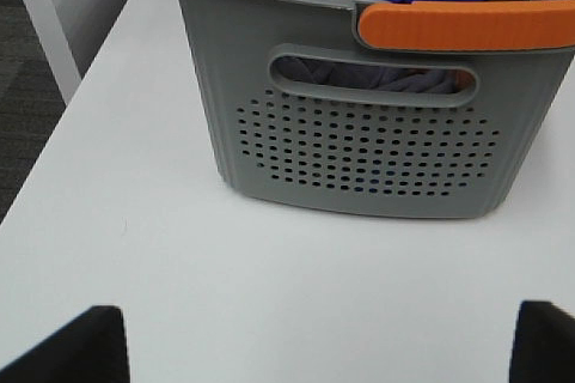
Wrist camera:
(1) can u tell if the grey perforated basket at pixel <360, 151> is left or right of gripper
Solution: right
